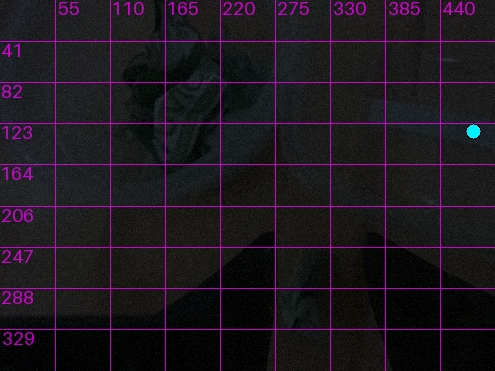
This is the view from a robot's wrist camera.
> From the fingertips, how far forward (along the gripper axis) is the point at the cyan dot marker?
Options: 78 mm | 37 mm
78 mm
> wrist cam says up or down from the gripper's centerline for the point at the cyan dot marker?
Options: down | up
up
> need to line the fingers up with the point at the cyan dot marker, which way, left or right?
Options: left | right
right
